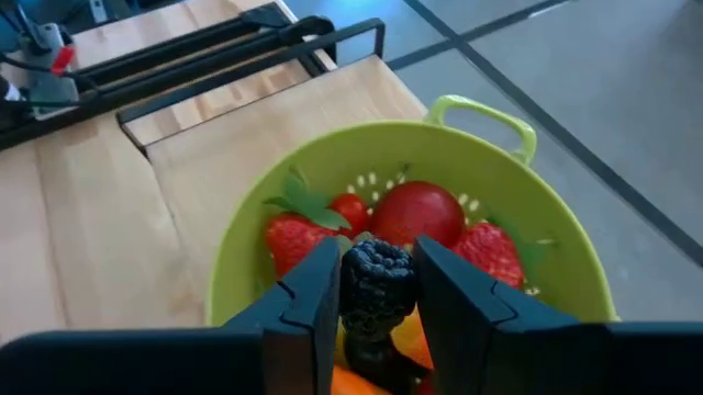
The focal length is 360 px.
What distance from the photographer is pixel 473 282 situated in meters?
0.076

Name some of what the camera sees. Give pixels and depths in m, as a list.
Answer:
- blackberry [379,284]: 0.094 m
- green colander [571,263]: 0.143 m
- round red fruit [417,214]: 0.160 m

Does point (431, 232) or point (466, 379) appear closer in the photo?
point (466, 379)

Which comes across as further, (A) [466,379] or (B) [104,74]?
(B) [104,74]

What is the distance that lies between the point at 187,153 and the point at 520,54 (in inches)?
77.04

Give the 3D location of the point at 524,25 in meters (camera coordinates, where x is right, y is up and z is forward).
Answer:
(0.940, 0.917, 1.910)

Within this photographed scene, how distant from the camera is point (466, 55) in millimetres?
1797

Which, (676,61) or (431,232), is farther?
(676,61)

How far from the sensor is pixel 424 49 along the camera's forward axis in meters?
1.809

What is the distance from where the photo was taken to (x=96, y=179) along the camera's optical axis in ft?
1.350

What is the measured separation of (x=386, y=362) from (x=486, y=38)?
81.15 inches

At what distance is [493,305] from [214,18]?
62.4 cm

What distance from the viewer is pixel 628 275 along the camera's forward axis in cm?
123.4

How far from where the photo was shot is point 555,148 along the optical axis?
1.509 m

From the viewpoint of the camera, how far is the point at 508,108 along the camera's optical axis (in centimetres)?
161.9

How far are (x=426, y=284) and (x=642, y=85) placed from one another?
2186 millimetres

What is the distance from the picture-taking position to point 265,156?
25.0cm

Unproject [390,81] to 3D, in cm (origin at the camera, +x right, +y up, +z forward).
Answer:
(3.3, 9.2, 28.9)
